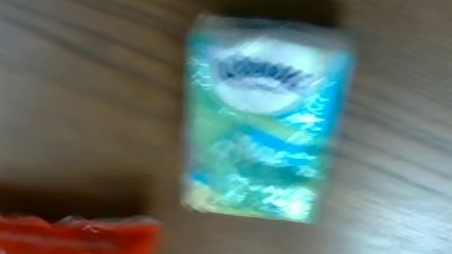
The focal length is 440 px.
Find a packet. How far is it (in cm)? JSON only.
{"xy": [269, 68], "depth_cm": 14.6}
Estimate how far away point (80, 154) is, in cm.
20.8
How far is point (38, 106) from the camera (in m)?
0.20
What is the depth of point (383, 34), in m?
0.16
